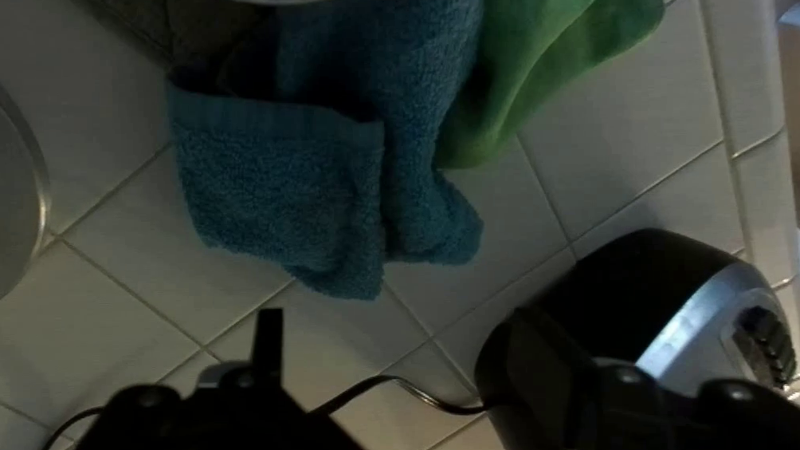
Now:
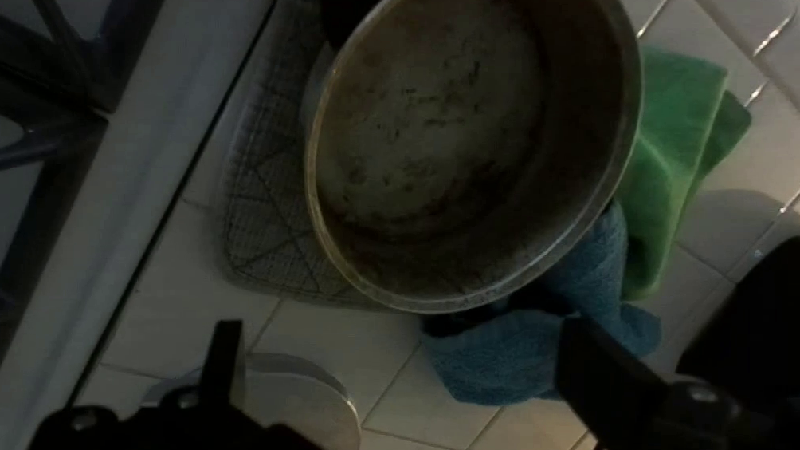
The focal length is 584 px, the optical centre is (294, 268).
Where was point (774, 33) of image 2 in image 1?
out of view
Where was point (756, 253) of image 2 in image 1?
[610, 228]
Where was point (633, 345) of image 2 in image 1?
[438, 226]
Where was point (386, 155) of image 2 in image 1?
out of view
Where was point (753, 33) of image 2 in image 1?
out of view
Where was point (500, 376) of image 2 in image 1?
[257, 198]
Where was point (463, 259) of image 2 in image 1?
out of view
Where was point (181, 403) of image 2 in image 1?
on the gripper
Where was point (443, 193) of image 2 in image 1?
out of view
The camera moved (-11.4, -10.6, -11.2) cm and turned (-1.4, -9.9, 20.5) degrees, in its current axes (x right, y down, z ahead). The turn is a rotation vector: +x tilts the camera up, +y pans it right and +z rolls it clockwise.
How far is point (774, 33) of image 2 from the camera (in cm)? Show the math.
In image 1: out of view, so can't triangulate
Depth by eye ≈ 35.4 cm
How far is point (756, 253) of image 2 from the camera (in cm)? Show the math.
In image 1: (610, 228)
Lens distortion: small
Without the rotation = (610, 228) rotated by (1.4, 9.9, -20.5) degrees = (712, 68)
Disparity in y = 68 - 253 = -185 px
Pixels from centre = 68 - 268 = -200 px
Depth = (focal length × move down - pixels from centre × move ahead) / disparity = (584 × (-10.6) - (-200) × (-11.2)) / (-185) = (-6190.4 - 2240) / (-185) = -8430.4 / (-185) = 45.6 cm
